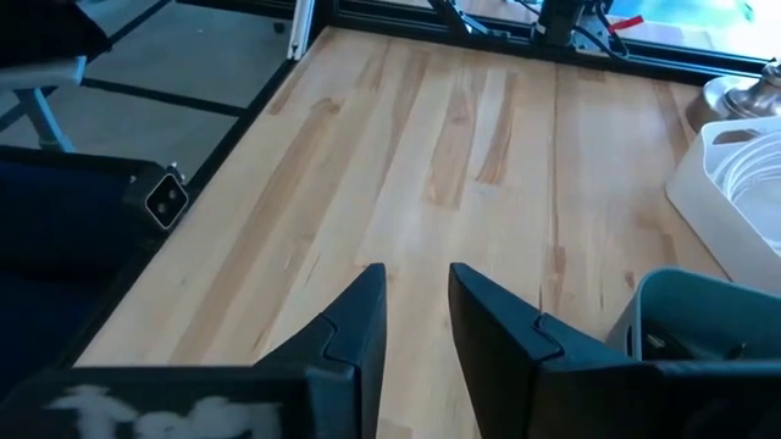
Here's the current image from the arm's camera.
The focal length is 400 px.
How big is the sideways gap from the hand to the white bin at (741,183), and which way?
341 mm to the right.
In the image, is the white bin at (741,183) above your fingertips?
Yes.
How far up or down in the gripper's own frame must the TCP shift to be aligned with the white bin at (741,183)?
The gripper should go 52 mm down.
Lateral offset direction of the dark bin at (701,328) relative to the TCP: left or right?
It's right for the dark bin at (701,328).
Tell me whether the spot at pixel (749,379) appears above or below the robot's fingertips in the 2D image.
In the 2D image, the spot at pixel (749,379) is below the robot's fingertips.
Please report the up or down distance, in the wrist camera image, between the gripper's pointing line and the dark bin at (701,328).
Target offset 139 mm down.
